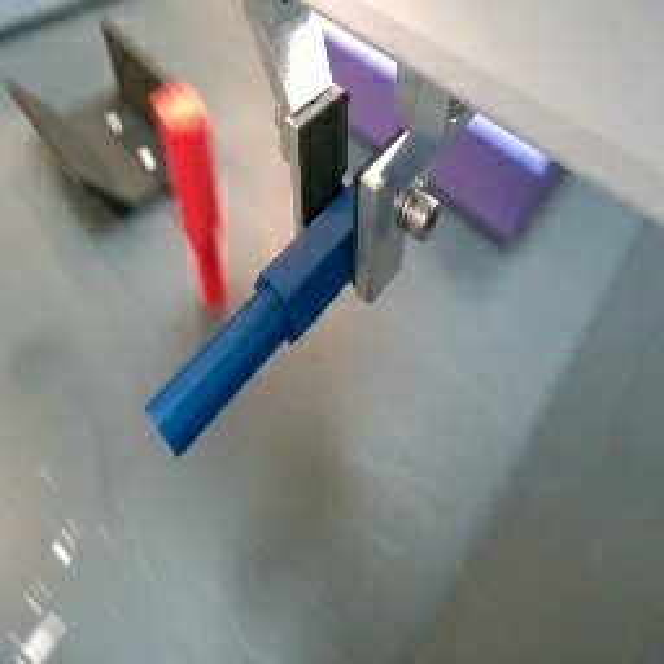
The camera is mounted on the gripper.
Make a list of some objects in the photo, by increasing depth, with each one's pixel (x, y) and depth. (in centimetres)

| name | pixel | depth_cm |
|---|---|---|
| red plastic peg | [185, 125] | 17.9 |
| purple block | [494, 177] | 27.8 |
| black metal bracket | [110, 149] | 31.9 |

